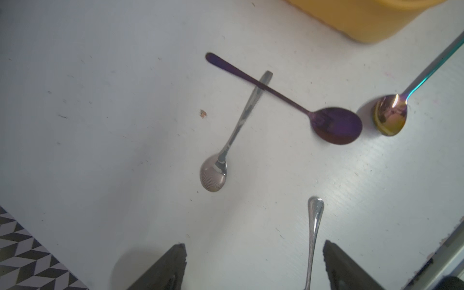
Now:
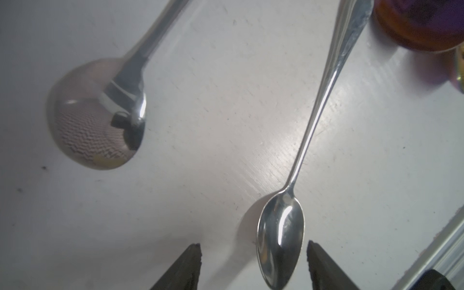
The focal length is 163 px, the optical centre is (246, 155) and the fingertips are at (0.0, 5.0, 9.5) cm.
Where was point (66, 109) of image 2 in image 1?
[204, 171]
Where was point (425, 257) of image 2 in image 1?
[439, 262]
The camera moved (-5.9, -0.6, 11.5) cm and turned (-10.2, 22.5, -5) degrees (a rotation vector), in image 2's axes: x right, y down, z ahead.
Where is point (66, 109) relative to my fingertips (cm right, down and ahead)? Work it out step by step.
In image 1: (204, 171)
Lens distortion: small
Corrected for the turn = (204, 171) rotated by (10.2, -22.5, 5) degrees = (123, 134)
Parallax in x = 123 - 66 = 57 px
Pixels from centre = 123 - 246 = -123 px
Depth = (focal length × move right - pixels from centre × move ahead) / parallax = (163 × (-5.9) - (-123) × 11.5) / 57 = (-961.7 - (-1414.5)) / 57 = 452.8 / 57 = 7.9 cm
Right of the camera = (x - centre x) × depth / focal length = (66 - 246) × 7.9 / 163 = -8.7 cm
Down from the camera = (y - centre y) × depth / focal length = (109 - 155) × 7.9 / 163 = -2.2 cm
Offset = (right, down, depth) - fingertips = (-8.7, -2.2, 7.9) - (0.0, 5.0, 9.5) = (-8.7, -7.2, -1.6) cm
Between the fingers? no
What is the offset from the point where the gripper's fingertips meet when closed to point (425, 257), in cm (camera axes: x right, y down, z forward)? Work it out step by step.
In image 1: (439, 262)
Lens distortion: small
Corrected for the turn = (439, 262) rotated by (10.2, -22.5, 5) degrees = (317, 212)
Parallax in x = 317 - 425 = -108 px
Pixels from centre = 317 - 246 = 71 px
Depth = (focal length × move right - pixels from centre × move ahead) / parallax = (163 × (-5.9) - 71 × 11.5) / (-108) = (-961.7 - 816.5) / (-108) = -1778.2 / (-108) = 16.5 cm
Right of the camera ≈ 18.4 cm
Down from the camera ≈ 9.7 cm
Offset = (right, down, depth) - fingertips = (18.4, 9.7, 16.5) - (0.0, 5.0, 9.5) = (18.4, 4.7, 7.0) cm
Between the fingers? no
